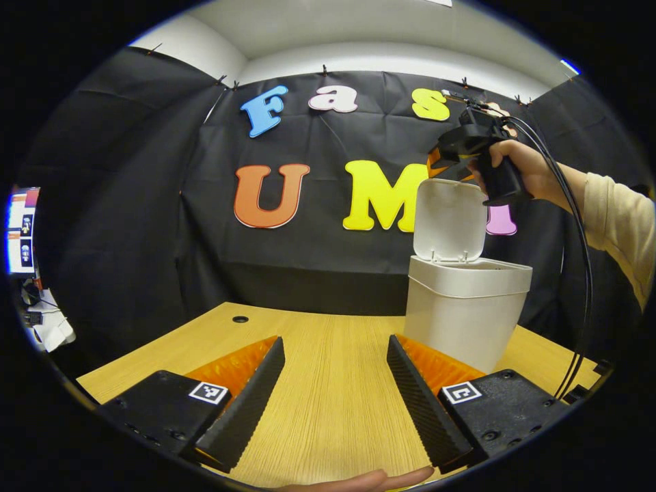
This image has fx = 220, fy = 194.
**Question:** How far does the wooden desktop near [329, 417] lie from the point of view of this shot? Reply in plain English.
**Answer:** About 23 cm from the camera.

**Question:** How far from the camera would you say the garbage bin near [462, 311] is? Reply in plain English.
**Answer:** Close to 25 cm.

**Question:** Give the depth of point [391, 96] relative to the camera. Reply in plain English.
**Answer:** Looks like 73 cm.

**Question:** For point [224, 340] and point [349, 232], whose distance to the camera is larger? Reply in plain English.
**Answer:** Probably point [349, 232].

